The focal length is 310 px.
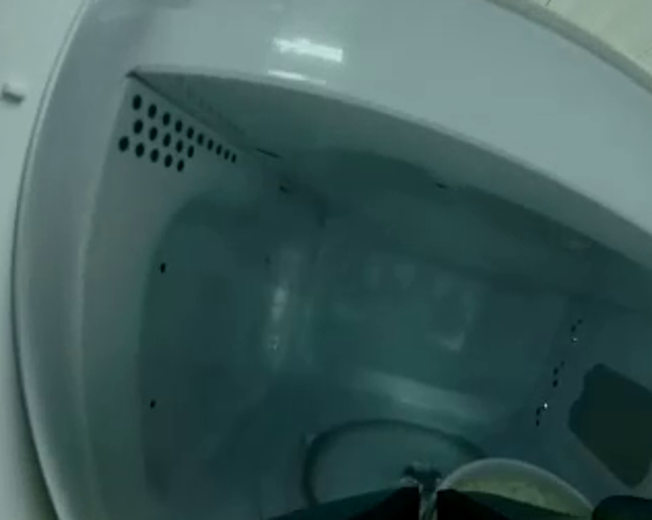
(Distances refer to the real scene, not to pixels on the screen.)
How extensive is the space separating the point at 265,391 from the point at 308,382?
0.054m

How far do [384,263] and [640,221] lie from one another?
270 mm

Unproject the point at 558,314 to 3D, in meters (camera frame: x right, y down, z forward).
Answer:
(0.254, 0.050, 0.279)

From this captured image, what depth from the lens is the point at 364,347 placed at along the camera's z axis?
12.84 inches

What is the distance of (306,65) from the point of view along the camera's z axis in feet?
0.202

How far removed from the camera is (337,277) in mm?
325

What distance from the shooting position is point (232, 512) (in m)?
0.138

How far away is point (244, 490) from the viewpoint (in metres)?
0.156

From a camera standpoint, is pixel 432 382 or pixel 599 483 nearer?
pixel 599 483

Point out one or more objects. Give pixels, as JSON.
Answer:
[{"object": "cream bowl", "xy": [518, 483]}, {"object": "glass turntable", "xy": [374, 452]}]

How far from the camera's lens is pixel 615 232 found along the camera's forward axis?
0.056m

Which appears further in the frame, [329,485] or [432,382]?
[432,382]

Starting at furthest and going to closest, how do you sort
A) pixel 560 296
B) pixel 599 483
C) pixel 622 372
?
1. pixel 560 296
2. pixel 622 372
3. pixel 599 483

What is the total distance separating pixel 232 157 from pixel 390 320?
0.239 metres

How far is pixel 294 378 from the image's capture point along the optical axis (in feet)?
0.993

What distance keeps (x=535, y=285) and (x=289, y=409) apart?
0.277 meters

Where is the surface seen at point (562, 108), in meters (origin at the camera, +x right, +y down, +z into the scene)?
(0.044, -0.034, 0.051)

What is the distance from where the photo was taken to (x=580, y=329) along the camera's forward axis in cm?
24.0
